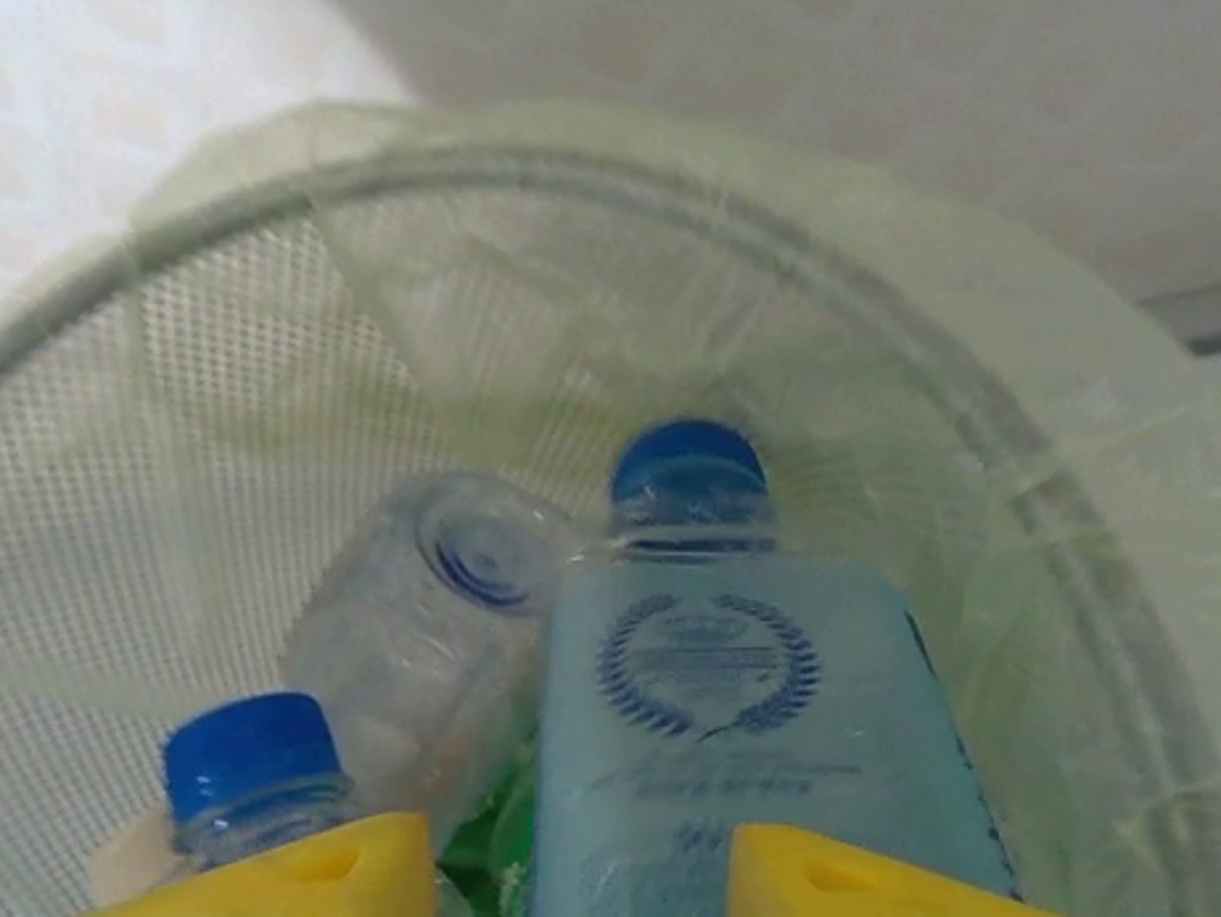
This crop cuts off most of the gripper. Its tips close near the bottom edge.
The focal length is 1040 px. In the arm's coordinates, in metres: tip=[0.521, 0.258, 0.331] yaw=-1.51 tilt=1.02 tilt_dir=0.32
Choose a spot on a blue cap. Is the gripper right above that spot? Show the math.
Blue cap: pixel (249, 746)
Where the gripper would land: (662, 907)
Error right in the image ≈ -0.086 m
Error up in the image ≈ 0.035 m
Image right, in the arm's axes = (cos(yaw), sin(yaw)) = (cos(-1.51), sin(-1.51)) = (0.061, -0.998)
Image up, in the arm's axes = (-sin(yaw), cos(yaw)) = (0.998, 0.061)
Move = error right × image right + error up × image up = -0.086 × (0.061, -0.998) + 0.035 × (0.998, 0.061) = (0.030, 0.088) m
Target = tip + move = (0.521, 0.258) + (0.030, 0.088) = (0.551, 0.346) m
Length of the move = √(0.030² + 0.088²) = 0.093 m
Lined up (within 0.02 m)? 0.093 ≥ 0.02, so no
